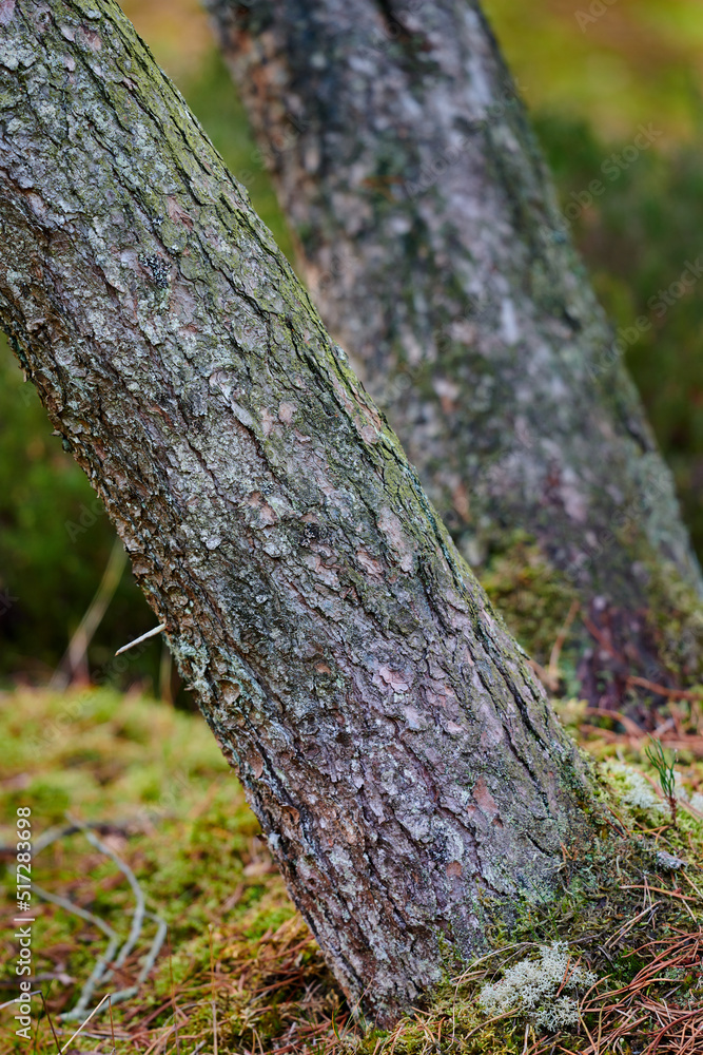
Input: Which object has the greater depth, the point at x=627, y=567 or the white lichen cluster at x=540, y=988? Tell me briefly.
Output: I think the point at x=627, y=567.
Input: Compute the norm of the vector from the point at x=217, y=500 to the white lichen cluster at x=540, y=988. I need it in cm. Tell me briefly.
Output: Just about 32.6 centimeters.
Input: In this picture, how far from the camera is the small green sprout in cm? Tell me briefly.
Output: Estimated at 63.1 centimeters.
